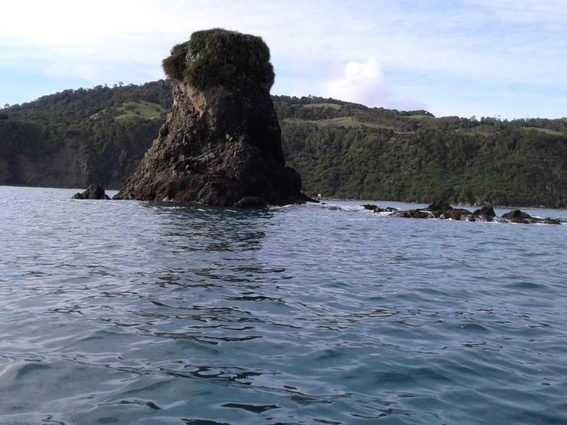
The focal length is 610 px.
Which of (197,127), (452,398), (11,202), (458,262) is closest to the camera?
(452,398)

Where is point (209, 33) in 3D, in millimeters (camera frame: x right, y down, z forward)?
(-6021, -14587, 49805)

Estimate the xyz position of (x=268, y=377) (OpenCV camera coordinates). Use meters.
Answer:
(-0.15, 1.70, 6.32)

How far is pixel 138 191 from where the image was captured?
4734 centimetres

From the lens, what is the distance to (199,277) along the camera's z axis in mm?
12018

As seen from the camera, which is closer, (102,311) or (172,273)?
(102,311)

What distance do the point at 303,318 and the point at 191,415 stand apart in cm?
390

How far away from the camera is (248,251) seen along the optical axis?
652 inches

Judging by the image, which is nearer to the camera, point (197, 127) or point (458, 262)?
point (458, 262)

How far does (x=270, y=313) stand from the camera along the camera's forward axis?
30.2 feet

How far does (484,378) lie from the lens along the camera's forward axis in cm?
667

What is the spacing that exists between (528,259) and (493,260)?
4.86ft

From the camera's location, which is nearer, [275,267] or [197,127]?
[275,267]

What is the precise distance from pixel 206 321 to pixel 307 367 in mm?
2288

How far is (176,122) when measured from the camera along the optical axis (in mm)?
49834

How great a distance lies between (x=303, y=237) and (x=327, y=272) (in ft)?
26.1

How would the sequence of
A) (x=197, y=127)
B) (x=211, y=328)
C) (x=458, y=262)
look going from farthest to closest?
(x=197, y=127)
(x=458, y=262)
(x=211, y=328)

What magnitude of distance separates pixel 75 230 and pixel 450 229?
17.8 meters

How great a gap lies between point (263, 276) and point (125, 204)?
26.8 m

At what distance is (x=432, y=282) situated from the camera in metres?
13.1

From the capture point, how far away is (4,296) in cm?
946

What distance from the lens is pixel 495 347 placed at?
26.2 ft

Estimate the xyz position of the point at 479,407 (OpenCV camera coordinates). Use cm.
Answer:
(184, 183, 582)
